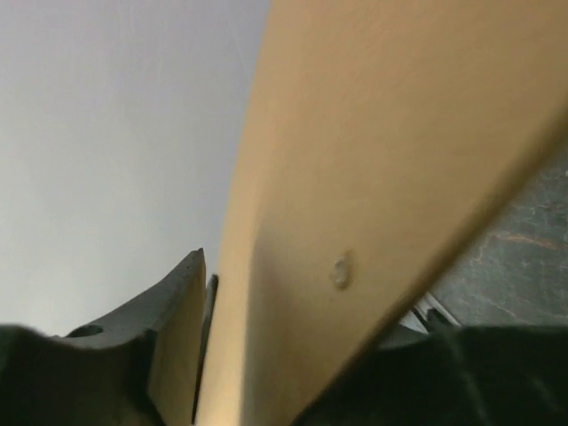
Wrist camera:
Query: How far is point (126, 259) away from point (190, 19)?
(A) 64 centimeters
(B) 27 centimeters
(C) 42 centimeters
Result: C
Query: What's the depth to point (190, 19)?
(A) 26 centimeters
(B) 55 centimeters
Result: B
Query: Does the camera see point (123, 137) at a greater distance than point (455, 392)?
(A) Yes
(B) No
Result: A
